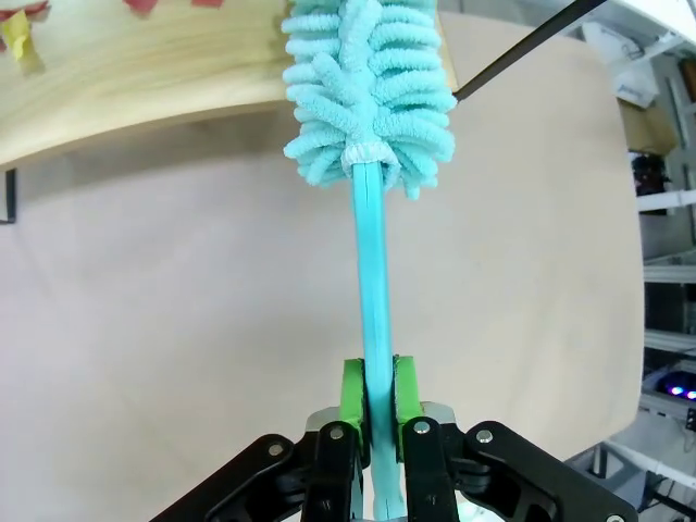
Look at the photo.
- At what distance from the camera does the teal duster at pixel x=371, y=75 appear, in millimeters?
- 133 mm
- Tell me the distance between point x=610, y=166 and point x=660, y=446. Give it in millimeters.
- 2621 mm
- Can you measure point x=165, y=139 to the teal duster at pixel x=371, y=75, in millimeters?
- 280 mm
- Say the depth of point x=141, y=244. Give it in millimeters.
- 333 mm
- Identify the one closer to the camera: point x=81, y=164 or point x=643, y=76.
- point x=81, y=164
